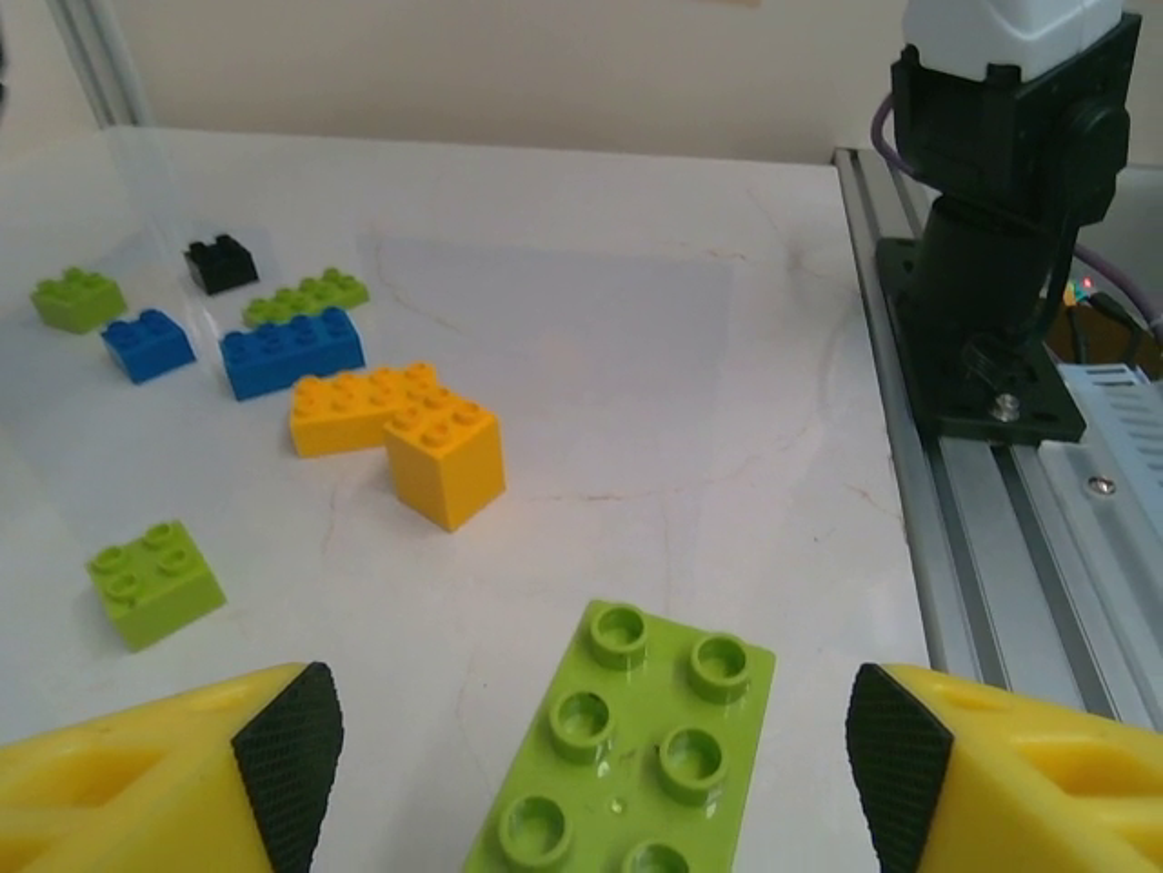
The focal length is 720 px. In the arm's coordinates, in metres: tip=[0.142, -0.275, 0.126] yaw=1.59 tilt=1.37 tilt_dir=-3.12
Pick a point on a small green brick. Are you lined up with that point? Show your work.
Small green brick: at (627, 781)
Where the gripper would land if it went straight down: (595, 732)
Offset right in the image ≈ 0.004 m
Offset up in the image ≈ -0.005 m
Image right, in the arm's axes = (cos(yaw), sin(yaw)) = (cos(1.59), sin(1.59)) = (-0.019, 1.000)
Image up, in the arm's axes = (-sin(yaw), cos(yaw)) = (-1.000, -0.019)
Move = offset right × image right + offset up × image up = 0.004 × (-0.019, 1.000) + (-0.005) × (-1.000, -0.019) = (0.005, 0.004) m
Target = tip + move = (0.142, -0.275) + (0.005, 0.004) = (0.147, -0.271) m
Distance to move = √(0.005² + 0.004²) = 0.006 m
Lined up (within 0.02 m)? 0.006 < 0.02, so yes
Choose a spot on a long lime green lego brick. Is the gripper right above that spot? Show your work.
Long lime green lego brick: at (337, 290)
Where the gripper would land if it went straight down: (595, 732)
Offset right in the image ≈ -0.149 m
Offset up in the image ≈ 0.326 m
Image right, in the arm's axes = (cos(yaw), sin(yaw)) = (cos(1.59), sin(1.59)) = (-0.019, 1.000)
Image up, in the arm's axes = (-sin(yaw), cos(yaw)) = (-1.000, -0.019)
Move = offset right × image right + offset up × image up = -0.149 × (-0.019, 1.000) + 0.326 × (-1.000, -0.019) = (-0.323, -0.155) m
Target = tip + move = (0.142, -0.275) + (-0.323, -0.155) = (-0.181, -0.430) m
Distance to move = √((-0.323)² + (-0.155)²) = 0.358 m
Lined up (within 0.02 m)? 0.358 ≥ 0.02, so no
